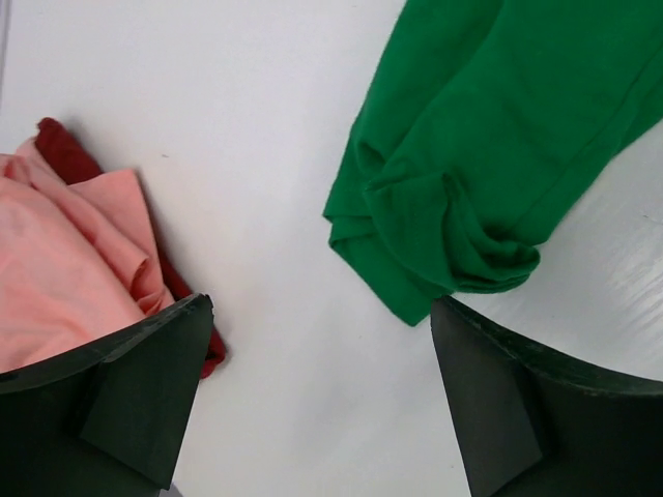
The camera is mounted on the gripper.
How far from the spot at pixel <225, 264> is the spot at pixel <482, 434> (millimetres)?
233 mm
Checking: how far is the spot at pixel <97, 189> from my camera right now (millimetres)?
314 mm
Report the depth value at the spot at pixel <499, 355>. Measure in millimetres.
86 mm
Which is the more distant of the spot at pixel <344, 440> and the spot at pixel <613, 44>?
the spot at pixel <344, 440>
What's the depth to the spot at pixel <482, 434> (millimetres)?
96 mm
